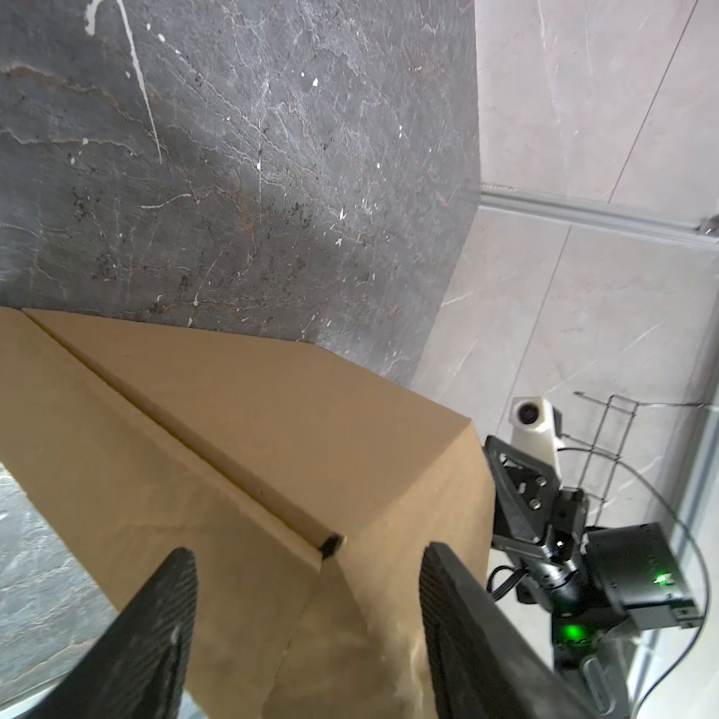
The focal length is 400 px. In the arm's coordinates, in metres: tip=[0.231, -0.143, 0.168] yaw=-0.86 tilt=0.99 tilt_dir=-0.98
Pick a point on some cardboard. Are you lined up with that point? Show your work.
Cardboard: at (241, 447)
Where the gripper would land, going straight down: (236, 526)
Error right in the picture ≈ 0.016 m
Error up in the picture ≈ 0.005 m
Picture right, in the arm's axes = (cos(yaw), sin(yaw)) = (cos(-0.86), sin(-0.86)) = (0.652, -0.758)
Picture up, in the arm's axes = (-sin(yaw), cos(yaw)) = (0.758, 0.652)
Move = error right × picture right + error up × picture up = 0.016 × (0.652, -0.758) + 0.005 × (0.758, 0.652) = (0.014, -0.009) m
New position = tip + move = (0.231, -0.143) + (0.014, -0.009) = (0.245, -0.152) m
Length of the move = √(0.014² + (-0.009)²) = 0.017 m
Lined up (within 0.02 m)? 0.017 < 0.02, so yes
